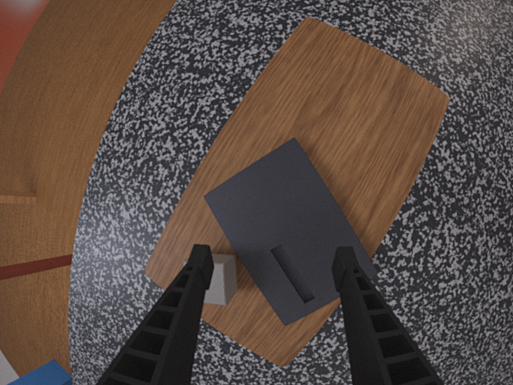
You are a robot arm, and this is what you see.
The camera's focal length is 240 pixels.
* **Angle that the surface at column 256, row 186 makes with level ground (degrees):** 0°
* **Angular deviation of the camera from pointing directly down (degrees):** 11°
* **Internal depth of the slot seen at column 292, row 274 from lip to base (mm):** 7 millimetres
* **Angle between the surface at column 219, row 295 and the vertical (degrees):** 90°
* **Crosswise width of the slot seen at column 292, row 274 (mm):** 13 millimetres
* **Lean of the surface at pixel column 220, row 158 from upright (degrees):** 90°
